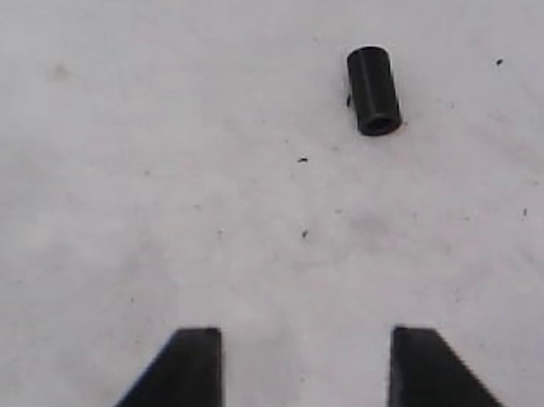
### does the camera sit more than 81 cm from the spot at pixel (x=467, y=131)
No.

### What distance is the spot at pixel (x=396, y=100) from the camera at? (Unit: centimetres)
34.1 cm.

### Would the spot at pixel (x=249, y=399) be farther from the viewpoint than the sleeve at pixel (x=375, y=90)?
No.

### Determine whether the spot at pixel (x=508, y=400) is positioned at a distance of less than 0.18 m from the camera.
No.

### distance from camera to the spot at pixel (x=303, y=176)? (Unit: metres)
0.332 m.

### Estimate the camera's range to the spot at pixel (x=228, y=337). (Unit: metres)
0.300 m.

